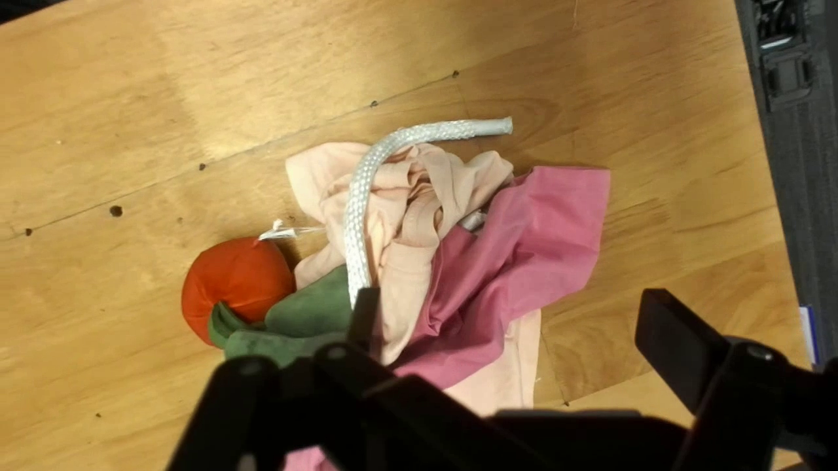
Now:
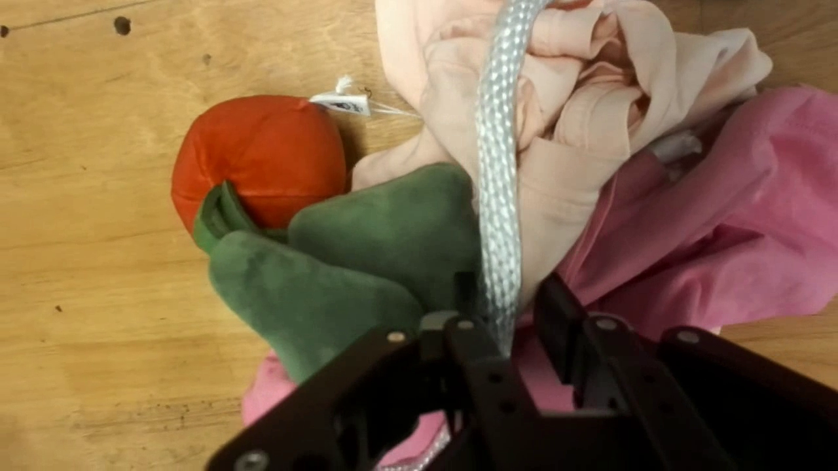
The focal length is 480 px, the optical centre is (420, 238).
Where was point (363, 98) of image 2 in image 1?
[291, 230]
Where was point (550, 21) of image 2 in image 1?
[384, 172]
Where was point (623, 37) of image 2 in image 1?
[427, 172]
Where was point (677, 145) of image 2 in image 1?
[475, 219]
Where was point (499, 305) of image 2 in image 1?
[390, 334]
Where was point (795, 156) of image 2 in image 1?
[548, 202]
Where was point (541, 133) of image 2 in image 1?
[394, 236]
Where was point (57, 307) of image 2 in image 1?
[97, 414]
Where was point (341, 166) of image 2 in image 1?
[287, 273]
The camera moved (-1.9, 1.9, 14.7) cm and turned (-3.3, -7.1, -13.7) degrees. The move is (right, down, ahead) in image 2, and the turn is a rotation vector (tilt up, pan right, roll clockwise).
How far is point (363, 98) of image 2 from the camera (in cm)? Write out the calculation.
In image 1: (291, 230)
Lens distortion: small
Without the rotation = (291, 230) rotated by (3.3, 7.1, 13.7) degrees = (361, 180)
Parallax in y = 180 - 98 = 82 px
Pixels from centre = 180 - 238 = -58 px
Depth = (focal length * move down - pixels from centre * move ahead) / parallax = (480 * 1.9 - (-58) * 14.7) / 82 = (912 - (-852.6)) / 82 = 1764.6 / 82 = 21.5 cm
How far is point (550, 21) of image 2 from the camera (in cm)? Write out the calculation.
In image 1: (384, 172)
Lens distortion: small
Without the rotation = (384, 172) rotated by (3.3, 7.1, 13.7) degrees = (463, 144)
Parallax in y = 144 - 21 = 123 px
Pixels from centre = 144 - 238 = -94 px
Depth = (focal length * move down - pixels from centre * move ahead) / parallax = (480 * 1.9 - (-94) * 14.7) / 123 = (912 - (-1381.8)) / 123 = 2293.8 / 123 = 18.6 cm
